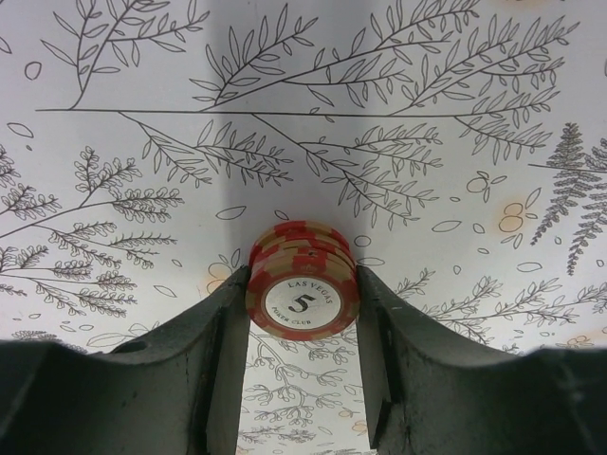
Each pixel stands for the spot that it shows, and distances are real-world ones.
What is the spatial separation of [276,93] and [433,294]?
0.107 m

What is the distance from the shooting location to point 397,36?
0.101 metres

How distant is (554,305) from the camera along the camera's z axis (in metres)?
0.168

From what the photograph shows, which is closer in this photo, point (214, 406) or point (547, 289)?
point (214, 406)

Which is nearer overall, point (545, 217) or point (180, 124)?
point (180, 124)

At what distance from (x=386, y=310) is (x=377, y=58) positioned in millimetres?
70

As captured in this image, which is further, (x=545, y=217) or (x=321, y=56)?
(x=545, y=217)

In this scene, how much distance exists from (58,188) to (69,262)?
35 millimetres

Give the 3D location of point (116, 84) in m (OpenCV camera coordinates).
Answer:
(-0.056, -0.042, 0.107)

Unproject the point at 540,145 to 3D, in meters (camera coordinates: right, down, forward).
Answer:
(0.076, -0.027, 0.121)

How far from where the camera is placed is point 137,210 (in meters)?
0.132

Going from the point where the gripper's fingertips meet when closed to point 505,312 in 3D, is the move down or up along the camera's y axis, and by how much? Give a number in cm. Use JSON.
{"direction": "down", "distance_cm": 1.9}

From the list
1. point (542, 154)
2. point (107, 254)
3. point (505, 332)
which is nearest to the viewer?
point (542, 154)

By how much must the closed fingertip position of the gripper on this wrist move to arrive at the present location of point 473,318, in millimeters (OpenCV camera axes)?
(78, 22, 22)

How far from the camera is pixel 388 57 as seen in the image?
10.4 cm

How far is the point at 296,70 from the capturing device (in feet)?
0.347

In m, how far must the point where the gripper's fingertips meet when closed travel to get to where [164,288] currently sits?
0.059

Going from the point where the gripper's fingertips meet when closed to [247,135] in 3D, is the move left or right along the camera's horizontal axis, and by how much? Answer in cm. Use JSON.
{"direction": "left", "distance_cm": 1.8}

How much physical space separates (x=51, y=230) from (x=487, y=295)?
7.01 inches

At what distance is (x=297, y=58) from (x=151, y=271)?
0.100 metres

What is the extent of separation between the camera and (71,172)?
12.3 cm

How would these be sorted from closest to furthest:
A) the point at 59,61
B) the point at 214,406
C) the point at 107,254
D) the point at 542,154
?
1. the point at 214,406
2. the point at 59,61
3. the point at 542,154
4. the point at 107,254

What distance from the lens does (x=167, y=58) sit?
0.103m

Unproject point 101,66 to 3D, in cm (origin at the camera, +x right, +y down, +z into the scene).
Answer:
(-5.8, -4.6, 10.4)

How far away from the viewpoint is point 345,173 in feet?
0.413

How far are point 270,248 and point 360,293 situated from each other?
3.4cm

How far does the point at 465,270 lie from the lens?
153mm
